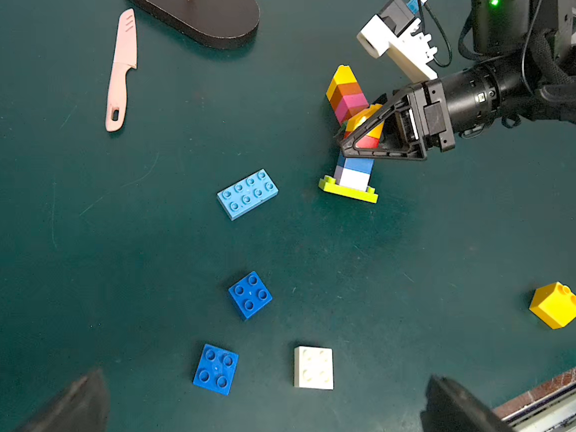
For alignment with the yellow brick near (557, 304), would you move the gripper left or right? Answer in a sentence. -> Aligning the TCP with the yellow brick near (557, 304) requires a shift to the right.
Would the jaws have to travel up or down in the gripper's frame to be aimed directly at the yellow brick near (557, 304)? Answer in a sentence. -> In the gripper frame, pointing straight at the yellow brick near (557, 304) requires the gripper to move down.
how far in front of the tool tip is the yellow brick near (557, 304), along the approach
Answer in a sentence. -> The yellow brick near (557, 304) lies ahead of the gripper tips, along the gripper axis, by 21.9 cm.
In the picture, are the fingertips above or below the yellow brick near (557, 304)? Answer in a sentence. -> In the picture, the fingertips are below the yellow brick near (557, 304).
